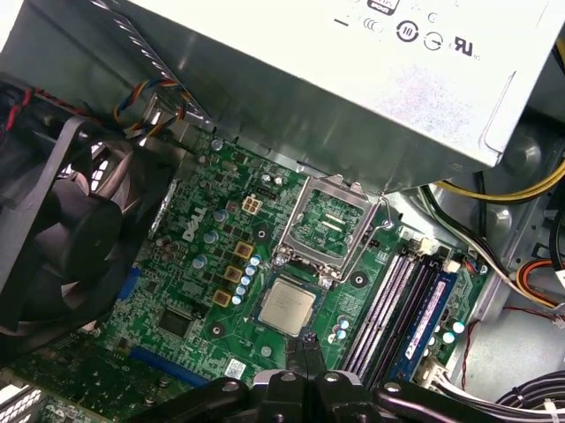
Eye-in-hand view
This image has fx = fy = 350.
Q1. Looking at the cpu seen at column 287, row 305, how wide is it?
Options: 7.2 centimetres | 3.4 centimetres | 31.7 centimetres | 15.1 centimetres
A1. 3.4 centimetres

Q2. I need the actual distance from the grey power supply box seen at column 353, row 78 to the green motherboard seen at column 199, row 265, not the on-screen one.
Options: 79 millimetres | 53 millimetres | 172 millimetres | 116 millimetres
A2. 172 millimetres

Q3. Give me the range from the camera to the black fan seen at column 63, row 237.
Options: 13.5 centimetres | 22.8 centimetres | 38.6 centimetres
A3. 13.5 centimetres

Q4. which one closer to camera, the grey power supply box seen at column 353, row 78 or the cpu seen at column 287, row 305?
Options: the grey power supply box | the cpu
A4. the grey power supply box

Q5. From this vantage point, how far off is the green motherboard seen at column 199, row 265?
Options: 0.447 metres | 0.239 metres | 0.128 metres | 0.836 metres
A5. 0.239 metres

